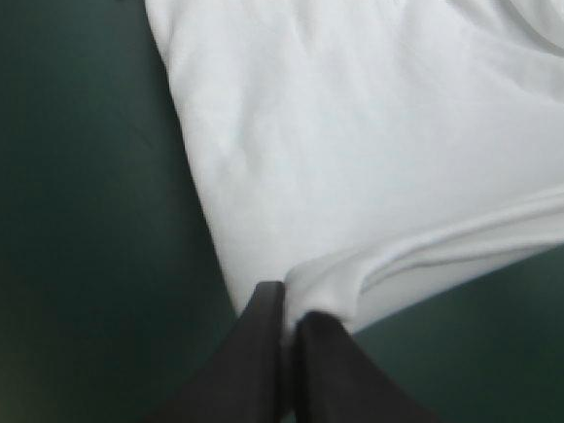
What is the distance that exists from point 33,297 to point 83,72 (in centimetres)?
16.7

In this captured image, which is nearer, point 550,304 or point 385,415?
point 385,415

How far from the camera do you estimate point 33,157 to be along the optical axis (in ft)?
1.131

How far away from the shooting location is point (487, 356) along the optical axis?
378 mm

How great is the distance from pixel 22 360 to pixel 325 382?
1.012ft

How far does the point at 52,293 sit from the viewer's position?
33.0cm

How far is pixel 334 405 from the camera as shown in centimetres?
6.9

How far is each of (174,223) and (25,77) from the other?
6.04 inches

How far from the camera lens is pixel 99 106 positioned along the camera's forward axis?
1.183 feet

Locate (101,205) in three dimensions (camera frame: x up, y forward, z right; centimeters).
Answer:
(0.4, 34.7, -12.9)

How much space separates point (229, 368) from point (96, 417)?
28.9 centimetres

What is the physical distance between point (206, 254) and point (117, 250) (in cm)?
6.2

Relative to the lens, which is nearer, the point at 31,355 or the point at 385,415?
the point at 385,415

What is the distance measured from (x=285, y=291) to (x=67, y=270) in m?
0.269

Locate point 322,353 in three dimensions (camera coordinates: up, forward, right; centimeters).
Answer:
(-2.4, 8.4, 0.7)

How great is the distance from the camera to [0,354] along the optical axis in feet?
1.045

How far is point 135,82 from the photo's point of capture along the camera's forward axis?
1.212ft

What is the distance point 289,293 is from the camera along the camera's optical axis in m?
0.109

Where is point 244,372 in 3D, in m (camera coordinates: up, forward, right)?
(-0.026, 0.078, -0.006)

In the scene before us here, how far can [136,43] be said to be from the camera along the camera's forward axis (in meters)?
0.375
